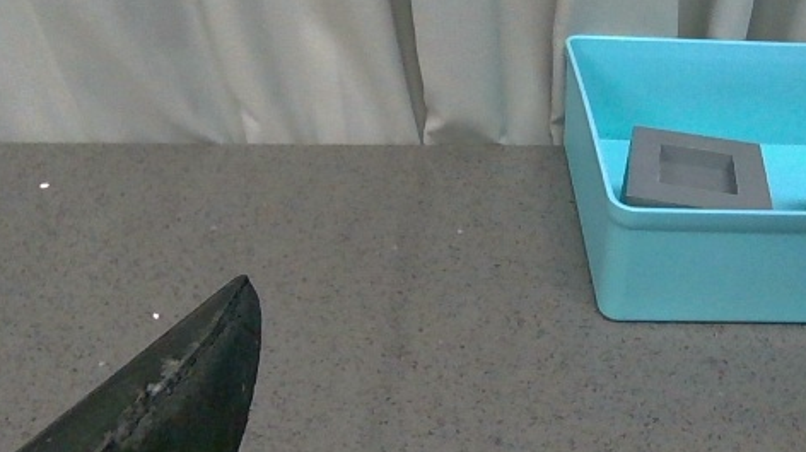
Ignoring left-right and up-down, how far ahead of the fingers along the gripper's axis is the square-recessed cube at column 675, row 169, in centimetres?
Still 33.1 centimetres.
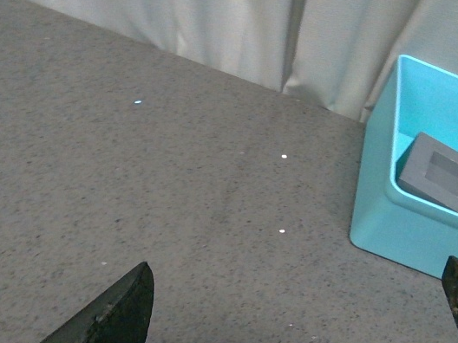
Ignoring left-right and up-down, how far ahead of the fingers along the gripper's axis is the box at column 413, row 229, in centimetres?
Still 17.7 centimetres.
